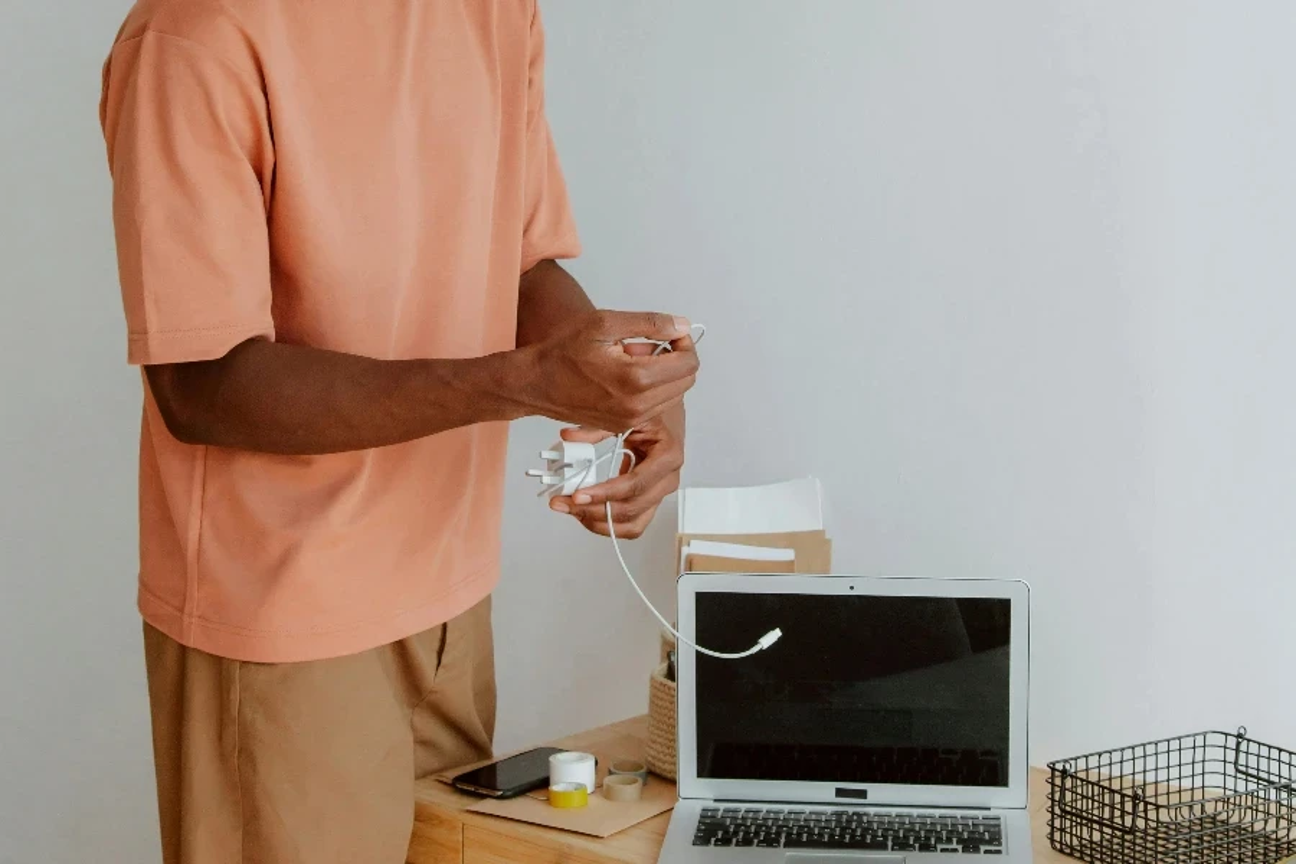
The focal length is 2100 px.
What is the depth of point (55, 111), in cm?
273.9
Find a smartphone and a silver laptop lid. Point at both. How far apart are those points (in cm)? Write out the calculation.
Smartphone: pixel (509, 775), depth ~ 202.3 cm
Silver laptop lid: pixel (856, 691), depth ~ 199.2 cm
Gap across the image ~ 34.1 cm
Depth gap = 202.3 - 199.2 = 3.1 cm
Straight-line distance = sqrt(gap across the image**2 + depth gap**2) = sqrt(34.1**2 + 3.1**2) = 34.2 cm
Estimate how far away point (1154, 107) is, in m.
2.08
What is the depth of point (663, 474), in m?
1.90
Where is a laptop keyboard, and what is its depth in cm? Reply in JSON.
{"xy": [848, 830], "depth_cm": 191.5}
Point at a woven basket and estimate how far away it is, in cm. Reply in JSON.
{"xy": [661, 725], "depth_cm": 208.1}
